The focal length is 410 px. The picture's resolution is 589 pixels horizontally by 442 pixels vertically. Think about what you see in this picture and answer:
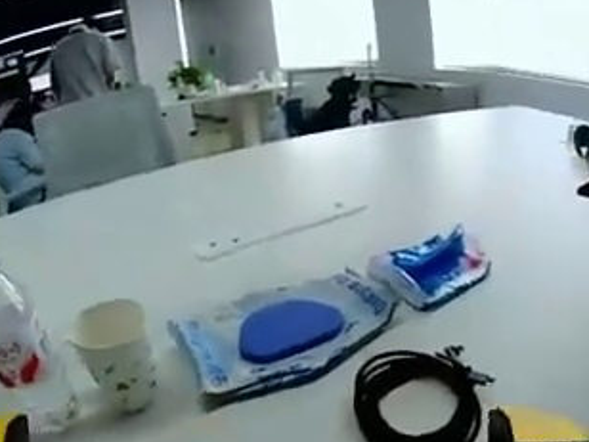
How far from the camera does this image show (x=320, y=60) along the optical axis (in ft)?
12.851

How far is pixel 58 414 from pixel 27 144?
2353 millimetres

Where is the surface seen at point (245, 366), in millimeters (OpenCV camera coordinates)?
(-42, 131, 346)

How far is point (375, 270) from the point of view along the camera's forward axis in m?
0.473

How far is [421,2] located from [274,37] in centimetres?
224.1

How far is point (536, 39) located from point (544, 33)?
0.234 feet

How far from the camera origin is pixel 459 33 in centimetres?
251.2

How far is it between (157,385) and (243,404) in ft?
0.288

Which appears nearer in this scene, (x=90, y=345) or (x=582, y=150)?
(x=90, y=345)

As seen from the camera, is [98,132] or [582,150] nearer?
[582,150]

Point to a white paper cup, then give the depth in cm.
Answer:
[115,353], 27.1 cm

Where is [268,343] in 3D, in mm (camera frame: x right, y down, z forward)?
(-23, 115, 367)

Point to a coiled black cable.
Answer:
(417, 404)

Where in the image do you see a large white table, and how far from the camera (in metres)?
(360, 188), 0.784 metres

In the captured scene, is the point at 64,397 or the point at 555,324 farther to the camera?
the point at 555,324

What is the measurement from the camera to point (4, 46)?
172.20 inches

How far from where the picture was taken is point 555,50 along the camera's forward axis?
6.392 feet

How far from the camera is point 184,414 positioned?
304mm

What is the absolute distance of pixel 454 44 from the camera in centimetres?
258.4

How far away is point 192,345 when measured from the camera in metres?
0.352
